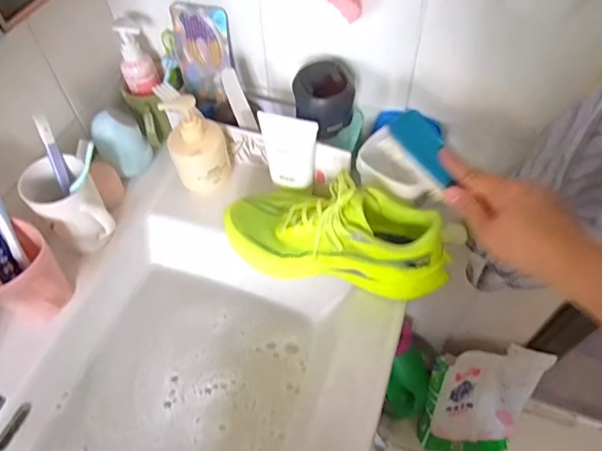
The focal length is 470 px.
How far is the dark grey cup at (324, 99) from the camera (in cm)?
59.9
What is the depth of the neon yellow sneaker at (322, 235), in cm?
57.8
